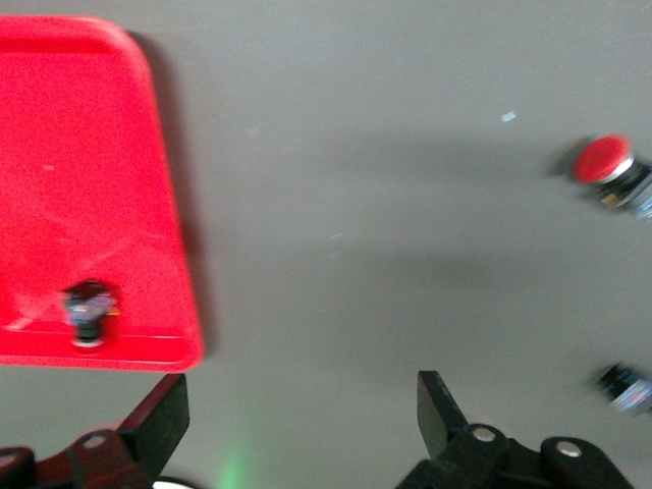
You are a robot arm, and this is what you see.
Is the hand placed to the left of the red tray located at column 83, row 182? Nope
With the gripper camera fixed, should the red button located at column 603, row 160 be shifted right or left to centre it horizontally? Left
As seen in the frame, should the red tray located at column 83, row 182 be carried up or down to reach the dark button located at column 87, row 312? Down
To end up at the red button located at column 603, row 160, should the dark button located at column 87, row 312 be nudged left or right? Right
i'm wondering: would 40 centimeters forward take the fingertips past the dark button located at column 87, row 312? Yep
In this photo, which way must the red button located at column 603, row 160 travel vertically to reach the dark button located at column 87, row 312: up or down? Down
